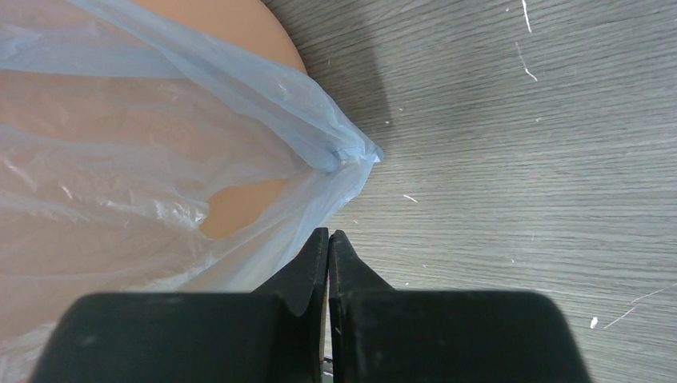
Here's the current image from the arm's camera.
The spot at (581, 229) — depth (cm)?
17.9 cm
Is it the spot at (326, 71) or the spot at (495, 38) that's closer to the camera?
The spot at (495, 38)
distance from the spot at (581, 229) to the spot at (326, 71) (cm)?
16.7 cm
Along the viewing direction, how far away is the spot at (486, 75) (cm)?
17.2 cm
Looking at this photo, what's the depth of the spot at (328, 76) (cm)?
21.6 cm
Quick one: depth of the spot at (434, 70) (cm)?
18.3 cm
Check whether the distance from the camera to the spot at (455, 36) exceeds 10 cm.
Yes
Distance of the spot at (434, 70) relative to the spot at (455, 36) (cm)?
1.9 cm
